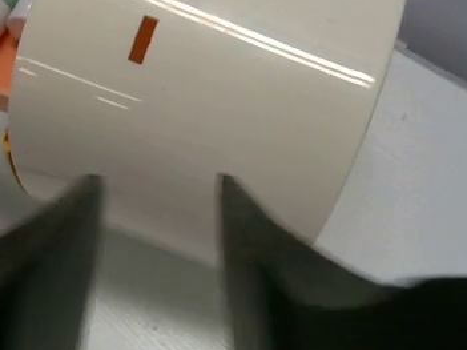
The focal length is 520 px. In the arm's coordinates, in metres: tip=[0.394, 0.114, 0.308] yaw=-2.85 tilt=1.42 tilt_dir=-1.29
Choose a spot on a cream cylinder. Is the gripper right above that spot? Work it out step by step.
Cream cylinder: at (209, 36)
Spot straight below the gripper: (162, 341)
Offset right in the picture: about 0.020 m
Offset up in the picture: about 0.094 m
Picture right, in the arm's axes = (cos(yaw), sin(yaw)) = (cos(-2.85), sin(-2.85)) = (-0.958, -0.287)
Picture up, in the arm's axes = (-sin(yaw), cos(yaw)) = (0.287, -0.958)
Move = offset right * picture right + offset up * picture up = 0.020 * (-0.958, -0.287) + 0.094 * (0.287, -0.958) = (0.008, -0.096) m
Goal = tip + move = (0.394, 0.114) + (0.008, -0.096) = (0.402, 0.018) m
Distance to move = sqrt(0.008^2 + (-0.096)^2) = 0.096 m
Lined up (within 0.02 m)? 0.096 >= 0.02, so no
